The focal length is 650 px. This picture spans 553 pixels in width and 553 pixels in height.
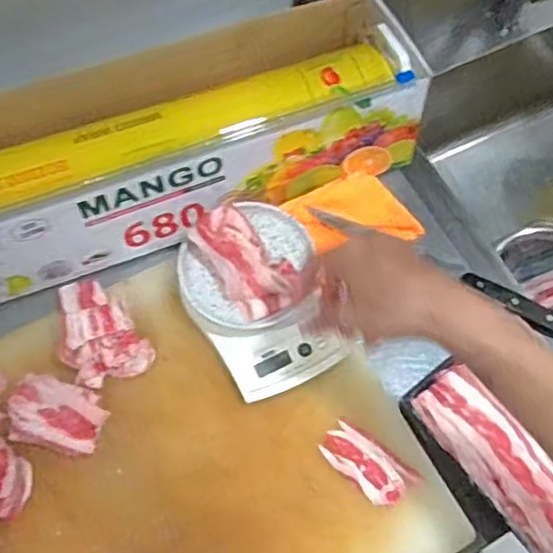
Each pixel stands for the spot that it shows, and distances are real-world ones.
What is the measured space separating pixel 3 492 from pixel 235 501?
206 millimetres

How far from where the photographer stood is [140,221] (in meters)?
0.672

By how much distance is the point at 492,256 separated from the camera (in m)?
0.818

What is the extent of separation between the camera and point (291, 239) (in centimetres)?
65.6

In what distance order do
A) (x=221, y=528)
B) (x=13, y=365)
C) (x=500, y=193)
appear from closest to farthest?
(x=221, y=528) → (x=13, y=365) → (x=500, y=193)

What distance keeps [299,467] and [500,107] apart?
0.861 metres

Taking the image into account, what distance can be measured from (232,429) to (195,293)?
5.41 inches

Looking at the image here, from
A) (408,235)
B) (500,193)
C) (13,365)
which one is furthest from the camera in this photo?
(500,193)

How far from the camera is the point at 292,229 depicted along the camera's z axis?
2.163ft

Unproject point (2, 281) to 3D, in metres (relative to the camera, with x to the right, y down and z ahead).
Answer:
(-0.278, 0.005, 0.662)

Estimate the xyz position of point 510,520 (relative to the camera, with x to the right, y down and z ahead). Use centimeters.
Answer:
(22.0, 22.9, 59.9)

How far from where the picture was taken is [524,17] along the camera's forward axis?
960 mm

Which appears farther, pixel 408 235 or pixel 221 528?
pixel 408 235

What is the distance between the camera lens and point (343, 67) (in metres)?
0.694

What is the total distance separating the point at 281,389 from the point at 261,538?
13.7cm

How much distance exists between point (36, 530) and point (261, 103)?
467 millimetres

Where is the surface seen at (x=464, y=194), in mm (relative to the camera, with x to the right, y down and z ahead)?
(326, -142, 1116)

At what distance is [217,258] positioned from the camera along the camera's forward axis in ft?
2.018

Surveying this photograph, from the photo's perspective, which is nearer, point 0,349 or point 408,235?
point 0,349

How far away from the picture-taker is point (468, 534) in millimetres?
599

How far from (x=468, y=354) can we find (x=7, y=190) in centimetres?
45.1

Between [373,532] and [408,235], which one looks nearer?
[373,532]

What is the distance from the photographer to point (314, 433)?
62.6 cm
